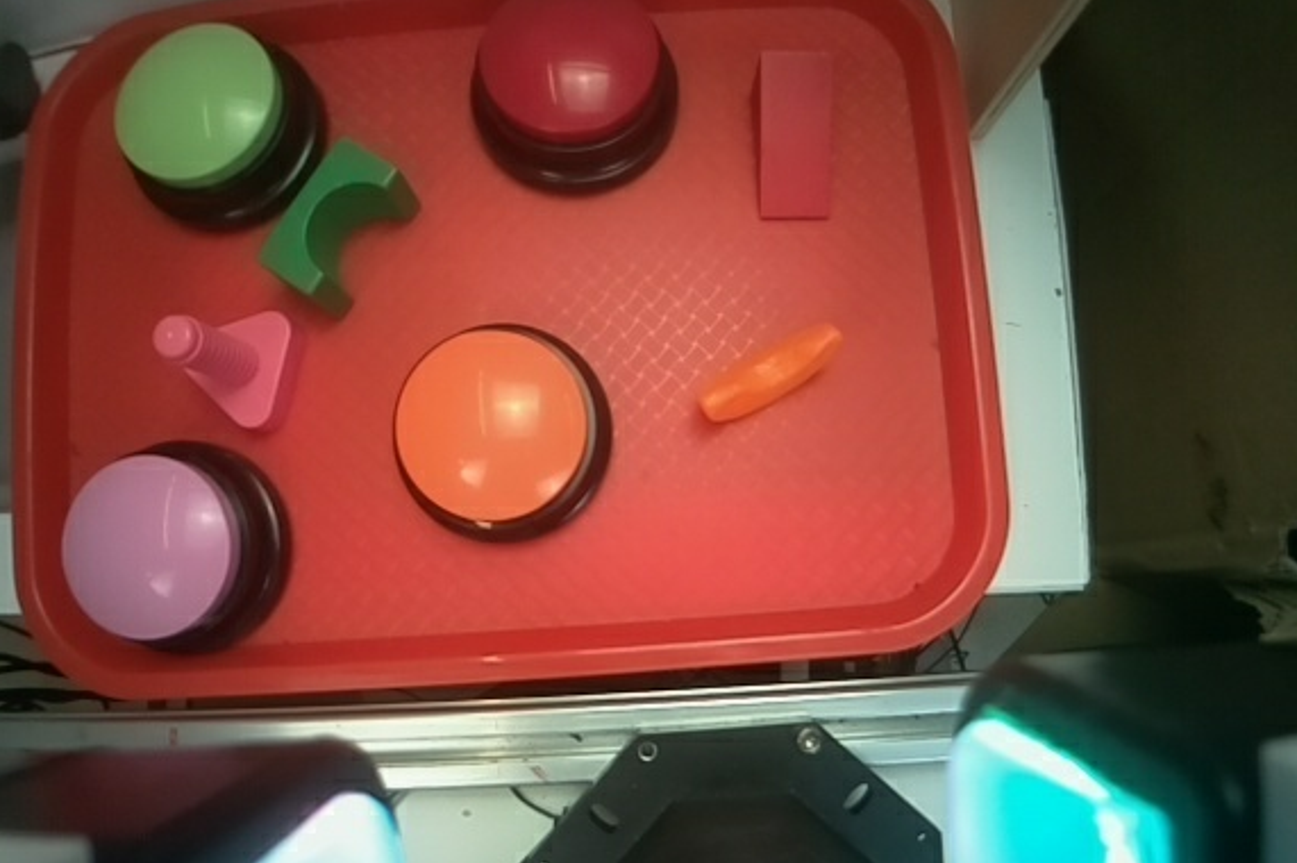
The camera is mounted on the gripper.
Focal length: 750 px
width of the orange button (mm):
82
the orange button z distance from camera (mm):
282
